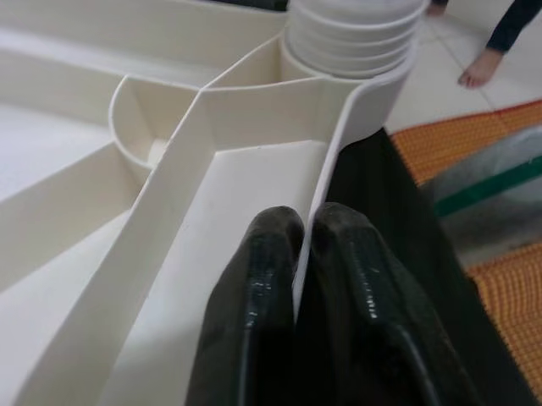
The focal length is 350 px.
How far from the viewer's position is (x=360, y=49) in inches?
5.36

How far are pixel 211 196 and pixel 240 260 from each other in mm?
89

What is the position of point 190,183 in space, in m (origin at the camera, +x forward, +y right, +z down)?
(0.149, -0.036, -0.009)

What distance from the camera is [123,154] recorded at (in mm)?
145

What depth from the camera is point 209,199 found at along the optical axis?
0.152 metres

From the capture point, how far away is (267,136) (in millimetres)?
165

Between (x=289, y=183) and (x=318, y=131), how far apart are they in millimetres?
29

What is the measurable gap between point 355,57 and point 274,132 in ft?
0.156

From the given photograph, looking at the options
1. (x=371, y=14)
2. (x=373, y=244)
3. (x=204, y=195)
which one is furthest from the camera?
(x=204, y=195)

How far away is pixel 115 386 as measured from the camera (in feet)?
0.359

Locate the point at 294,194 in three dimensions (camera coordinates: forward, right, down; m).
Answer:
(0.147, 0.008, -0.004)

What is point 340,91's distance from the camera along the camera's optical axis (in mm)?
146

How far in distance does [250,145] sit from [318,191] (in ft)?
0.233

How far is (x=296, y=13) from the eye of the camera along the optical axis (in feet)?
0.462

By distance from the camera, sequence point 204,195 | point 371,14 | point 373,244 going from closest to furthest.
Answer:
point 373,244 < point 371,14 < point 204,195

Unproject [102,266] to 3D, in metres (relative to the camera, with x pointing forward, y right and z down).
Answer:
(0.105, -0.052, 0.019)

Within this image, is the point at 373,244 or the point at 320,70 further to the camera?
the point at 320,70

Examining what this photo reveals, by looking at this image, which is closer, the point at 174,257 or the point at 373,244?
the point at 373,244

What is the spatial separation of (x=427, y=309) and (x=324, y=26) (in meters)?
0.113

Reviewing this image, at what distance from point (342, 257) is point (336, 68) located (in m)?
0.100

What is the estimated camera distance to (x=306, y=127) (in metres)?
0.160

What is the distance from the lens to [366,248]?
0.070 metres
